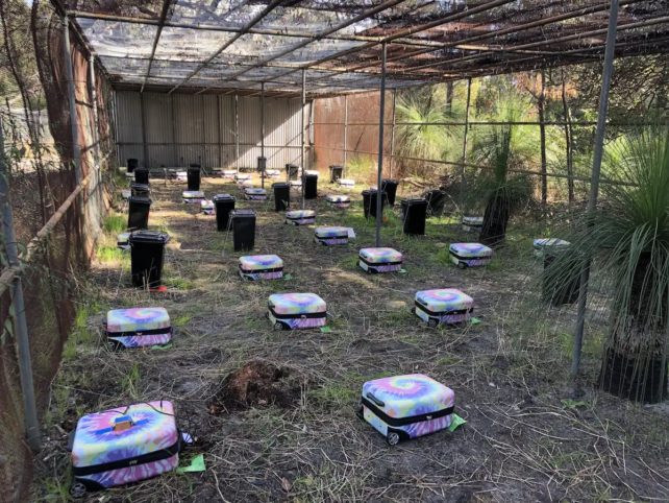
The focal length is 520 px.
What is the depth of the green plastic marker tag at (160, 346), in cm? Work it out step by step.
Opposite edges: (150, 349), (172, 344)
Actual size ≈ 15.6 cm
Size in the image = √((172 - 150)² + (349 - 344)²) = 23 px
Distance = focal length × actual size / size in the image = 520 × 15.6 / 23 = 352.7 cm
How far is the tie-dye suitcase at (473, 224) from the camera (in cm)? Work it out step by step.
Opposite edges: (461, 224), (482, 224)
Actual size ≈ 32.7 cm
Size in the image = 482 - 461 = 21 px
Distance = focal length × actual size / size in the image = 520 × 32.7 / 21 = 809.7 cm
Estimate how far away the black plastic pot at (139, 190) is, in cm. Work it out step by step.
Opposite edges: (130, 189), (150, 189)
Actual size ≈ 35.8 cm
Size in the image = 150 - 130 = 20 px
Distance = focal length × actual size / size in the image = 520 × 35.8 / 20 = 930.8 cm
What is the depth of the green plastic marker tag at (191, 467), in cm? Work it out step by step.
Opposite edges: (176, 469), (205, 465)
Actual size ≈ 13.4 cm
Size in the image = √((205 - 176)² + (469 - 465)²) = 29 px
Distance = focal length × actual size / size in the image = 520 × 13.4 / 29 = 240.3 cm
